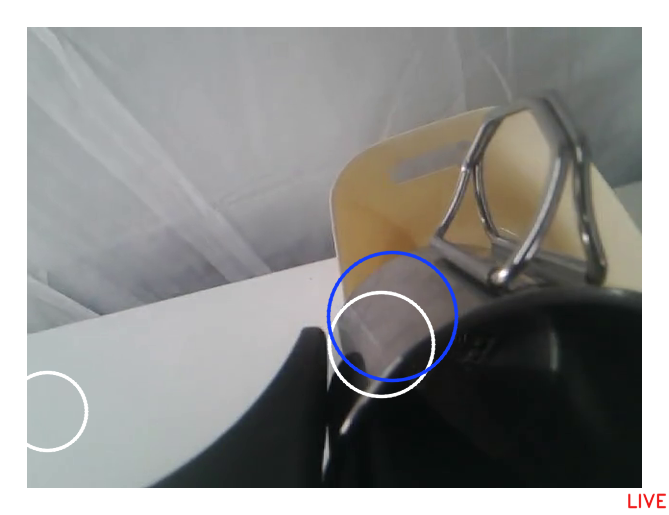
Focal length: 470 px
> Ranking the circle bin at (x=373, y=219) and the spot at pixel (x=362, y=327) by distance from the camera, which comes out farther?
circle bin at (x=373, y=219)
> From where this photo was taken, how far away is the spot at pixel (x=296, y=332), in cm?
47.7
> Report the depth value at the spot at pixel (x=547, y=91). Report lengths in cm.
43.9
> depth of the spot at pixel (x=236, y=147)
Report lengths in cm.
46.3
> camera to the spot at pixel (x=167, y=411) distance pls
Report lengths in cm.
47.1
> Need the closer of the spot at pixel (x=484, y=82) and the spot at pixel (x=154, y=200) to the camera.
spot at pixel (x=484, y=82)
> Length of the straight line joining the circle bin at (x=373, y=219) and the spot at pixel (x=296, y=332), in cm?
14.3
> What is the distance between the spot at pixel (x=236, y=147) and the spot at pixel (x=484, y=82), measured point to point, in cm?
23.8
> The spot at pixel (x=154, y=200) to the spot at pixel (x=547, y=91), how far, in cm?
40.9
